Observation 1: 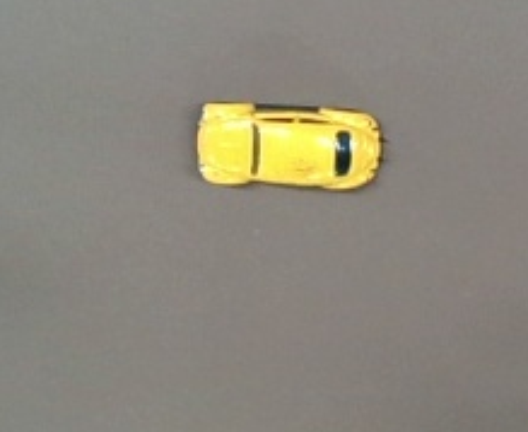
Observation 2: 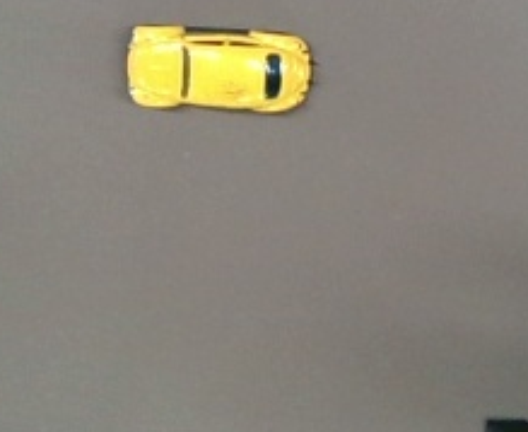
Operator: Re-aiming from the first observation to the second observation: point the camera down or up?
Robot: down
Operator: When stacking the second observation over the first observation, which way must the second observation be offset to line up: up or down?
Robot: down
